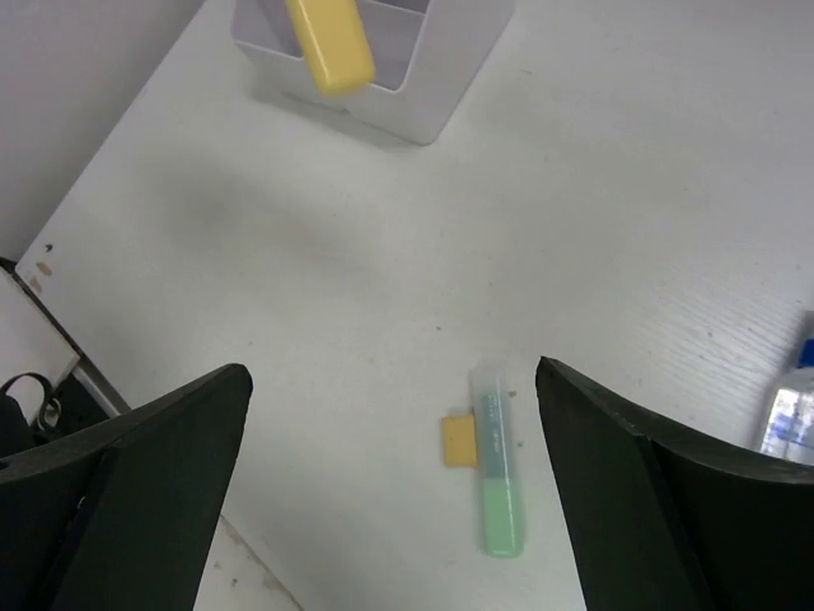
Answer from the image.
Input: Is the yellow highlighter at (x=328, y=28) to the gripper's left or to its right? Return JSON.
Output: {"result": "left"}
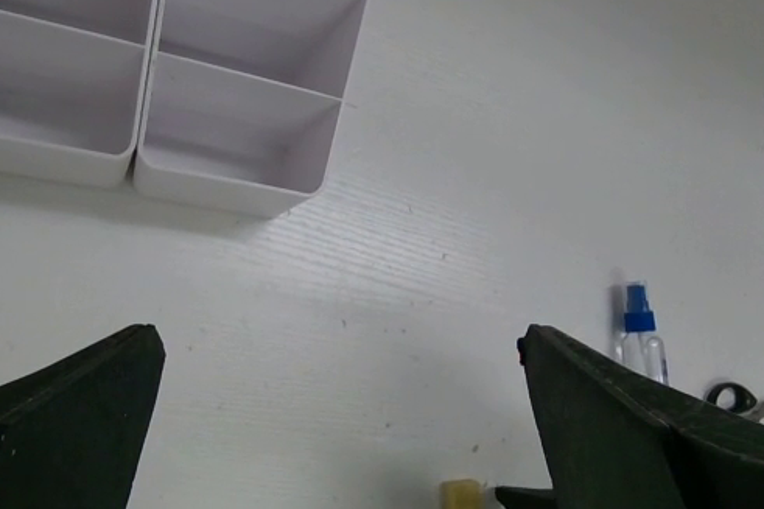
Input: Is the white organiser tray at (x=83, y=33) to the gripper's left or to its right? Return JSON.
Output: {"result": "left"}
